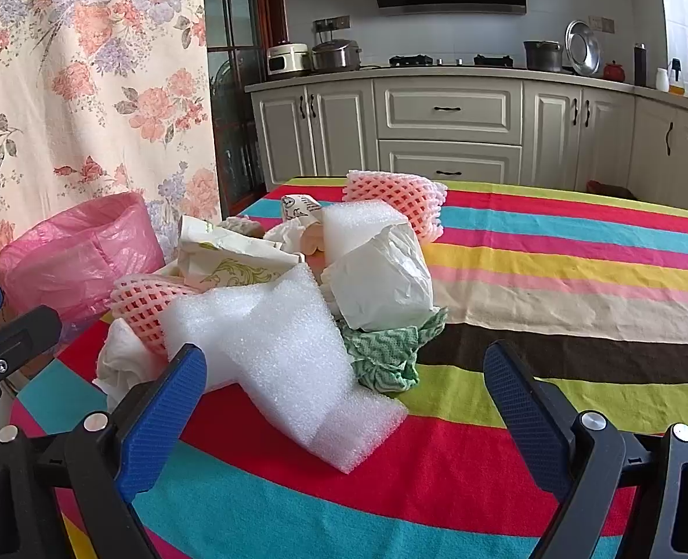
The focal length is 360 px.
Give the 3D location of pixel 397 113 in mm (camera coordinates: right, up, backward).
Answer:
(269, 822, -1635)

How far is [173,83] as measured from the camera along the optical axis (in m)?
0.60

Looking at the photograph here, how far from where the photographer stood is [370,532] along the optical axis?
0.478 ft

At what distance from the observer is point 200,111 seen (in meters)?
0.69

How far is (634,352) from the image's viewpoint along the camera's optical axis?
0.20m

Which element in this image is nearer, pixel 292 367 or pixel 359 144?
pixel 292 367

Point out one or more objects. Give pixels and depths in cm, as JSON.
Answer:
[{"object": "bin", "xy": [78, 251], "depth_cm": 30.1}, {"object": "tablecloth", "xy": [604, 285], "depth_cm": 27.6}, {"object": "green cloth", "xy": [386, 354], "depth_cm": 20.7}]

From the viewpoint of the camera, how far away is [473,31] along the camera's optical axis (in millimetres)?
1638

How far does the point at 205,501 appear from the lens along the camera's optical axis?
0.536 feet

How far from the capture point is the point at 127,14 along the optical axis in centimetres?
43.5

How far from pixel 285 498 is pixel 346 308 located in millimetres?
125

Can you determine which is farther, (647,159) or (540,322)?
(647,159)

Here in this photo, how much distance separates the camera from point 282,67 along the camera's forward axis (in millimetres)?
1836

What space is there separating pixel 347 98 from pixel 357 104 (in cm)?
5.9

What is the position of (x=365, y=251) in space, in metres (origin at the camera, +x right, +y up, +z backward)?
(0.015, 0.019, -0.245)

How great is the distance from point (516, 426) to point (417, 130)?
1768mm

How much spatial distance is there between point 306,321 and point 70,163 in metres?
0.54

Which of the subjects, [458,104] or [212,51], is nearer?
[458,104]
